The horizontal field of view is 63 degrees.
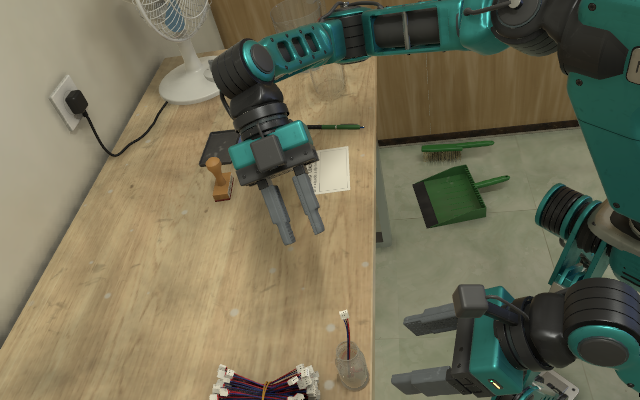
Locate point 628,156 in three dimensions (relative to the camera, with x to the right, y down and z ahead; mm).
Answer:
(373, -53, 632)

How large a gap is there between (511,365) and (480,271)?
50.31 inches

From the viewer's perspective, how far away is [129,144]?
118.4 centimetres

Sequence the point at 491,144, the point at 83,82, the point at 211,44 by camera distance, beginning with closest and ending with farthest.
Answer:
1. the point at 83,82
2. the point at 211,44
3. the point at 491,144

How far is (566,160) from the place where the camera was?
6.574 ft

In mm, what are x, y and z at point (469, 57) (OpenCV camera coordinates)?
(557, -531, 1950)

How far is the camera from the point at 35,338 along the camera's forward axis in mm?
840

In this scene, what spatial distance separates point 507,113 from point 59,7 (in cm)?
165.7

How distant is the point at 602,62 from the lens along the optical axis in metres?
0.580

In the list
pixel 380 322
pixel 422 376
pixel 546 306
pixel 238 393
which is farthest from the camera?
pixel 380 322

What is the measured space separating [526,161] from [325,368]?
5.256ft

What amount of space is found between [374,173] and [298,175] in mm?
369

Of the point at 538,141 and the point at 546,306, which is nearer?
the point at 546,306

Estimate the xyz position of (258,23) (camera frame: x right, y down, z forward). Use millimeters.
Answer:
(-226, -648, 1921)

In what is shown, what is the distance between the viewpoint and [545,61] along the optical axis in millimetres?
1937

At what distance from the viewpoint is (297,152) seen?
0.613m

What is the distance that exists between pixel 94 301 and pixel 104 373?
0.148 meters

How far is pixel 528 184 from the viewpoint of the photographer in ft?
6.410

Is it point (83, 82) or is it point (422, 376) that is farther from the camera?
point (83, 82)

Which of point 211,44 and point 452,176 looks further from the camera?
point 452,176

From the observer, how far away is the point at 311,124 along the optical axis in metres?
1.112

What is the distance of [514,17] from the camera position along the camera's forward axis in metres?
0.642

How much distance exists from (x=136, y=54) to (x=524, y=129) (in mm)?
1543
